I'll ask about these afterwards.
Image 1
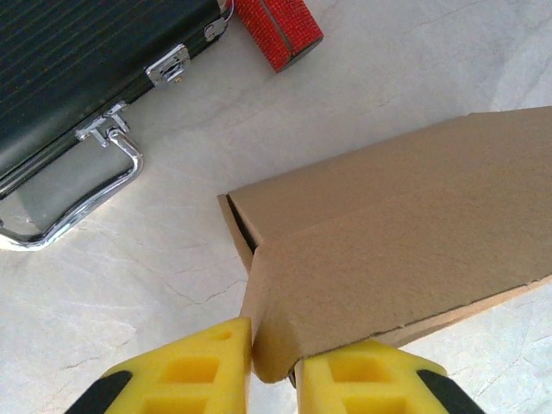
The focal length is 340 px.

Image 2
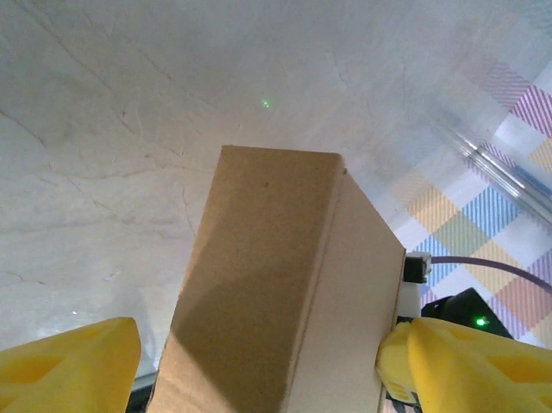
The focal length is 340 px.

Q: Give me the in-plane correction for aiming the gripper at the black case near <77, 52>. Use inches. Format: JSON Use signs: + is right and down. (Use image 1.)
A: {"right_in": -3.7, "down_in": -2.7}
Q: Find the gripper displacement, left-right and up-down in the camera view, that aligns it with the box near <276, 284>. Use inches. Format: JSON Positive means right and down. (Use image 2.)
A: {"right_in": 0.0, "down_in": -0.6}
